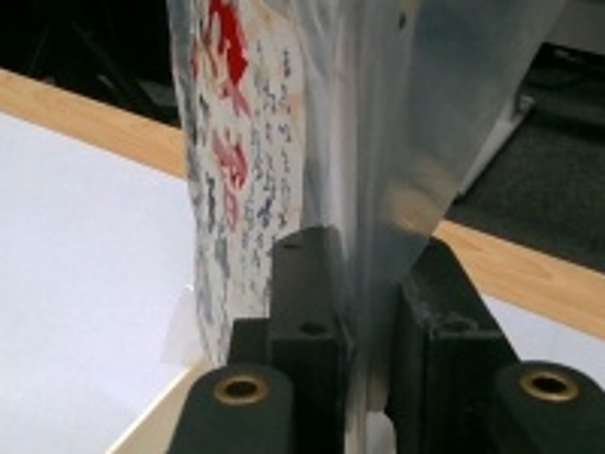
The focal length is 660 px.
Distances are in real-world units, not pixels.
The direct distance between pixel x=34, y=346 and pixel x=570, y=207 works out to 1.36 m.
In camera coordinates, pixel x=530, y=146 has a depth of 1.67 m.
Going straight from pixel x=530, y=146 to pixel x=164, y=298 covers 1.46 m.
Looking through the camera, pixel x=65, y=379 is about 0.36 m away.
